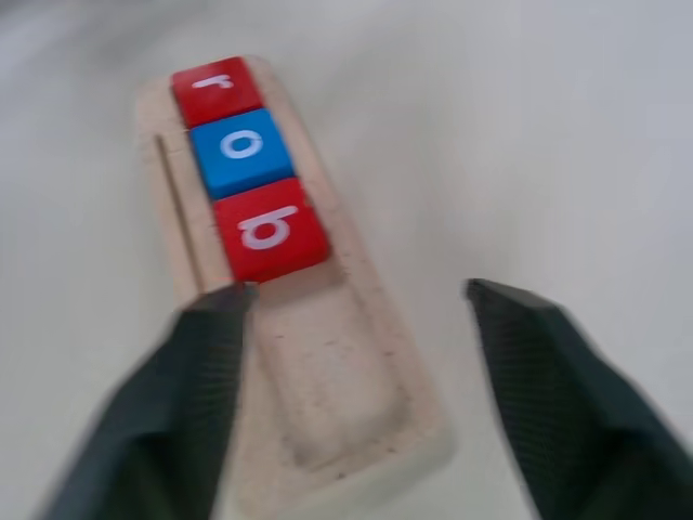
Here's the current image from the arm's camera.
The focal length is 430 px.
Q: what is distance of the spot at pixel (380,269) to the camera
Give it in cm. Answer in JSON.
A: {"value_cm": 13.6}
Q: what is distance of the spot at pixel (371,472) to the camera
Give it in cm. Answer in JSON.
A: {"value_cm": 10.5}
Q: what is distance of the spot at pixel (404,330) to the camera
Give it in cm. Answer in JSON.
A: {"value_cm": 12.5}
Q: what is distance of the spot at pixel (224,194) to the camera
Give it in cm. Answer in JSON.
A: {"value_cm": 14.3}
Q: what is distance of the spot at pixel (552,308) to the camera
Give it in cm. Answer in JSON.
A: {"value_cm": 7.7}
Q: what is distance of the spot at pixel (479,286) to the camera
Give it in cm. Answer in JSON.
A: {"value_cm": 9.4}
